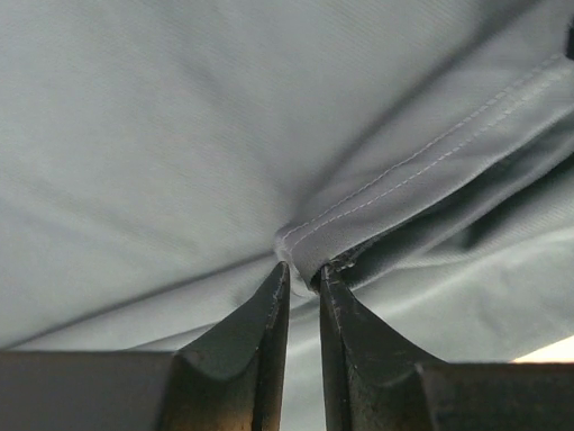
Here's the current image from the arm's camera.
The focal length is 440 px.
[request] How much distance separates the camera from the surface at <263, 324>? Give it in meters. Answer in JSON.
[reply] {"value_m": 0.092}
[request] The surface at <89, 110> — depth? Give it in meters. Answer in JSON.
[reply] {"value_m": 0.168}
[request] How far is the surface at <89, 110> from the surface at <43, 156>? Give it in meters. Answer in JSON.
[reply] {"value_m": 0.028}
[request] Can you measure the surface at <263, 324> to the surface at <237, 146>? Give it in meters. Answer in JSON.
[reply] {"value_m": 0.095}
[request] Please estimate how far the surface at <484, 87> lies from the surface at <467, 223>. Give it in meters. Answer in JSON.
[reply] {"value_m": 0.049}
[request] i need the depth for the surface at <237, 146>
Give it in meters. Answer in JSON.
[reply] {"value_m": 0.171}
